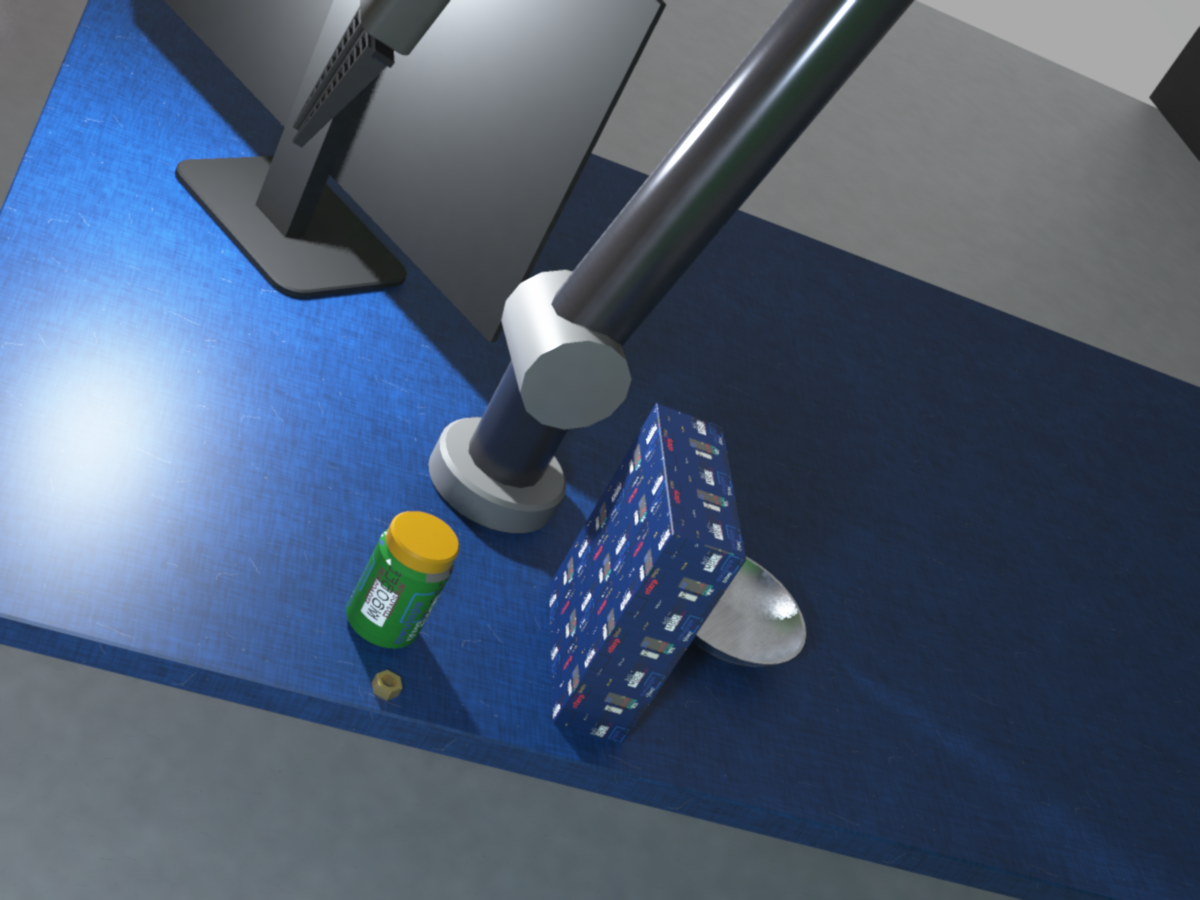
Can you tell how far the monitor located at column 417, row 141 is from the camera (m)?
1.55
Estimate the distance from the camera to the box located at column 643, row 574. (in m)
1.23
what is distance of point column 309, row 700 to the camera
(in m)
1.23
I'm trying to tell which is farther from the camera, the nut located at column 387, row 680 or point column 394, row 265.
point column 394, row 265
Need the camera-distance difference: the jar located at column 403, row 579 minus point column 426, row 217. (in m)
-0.32
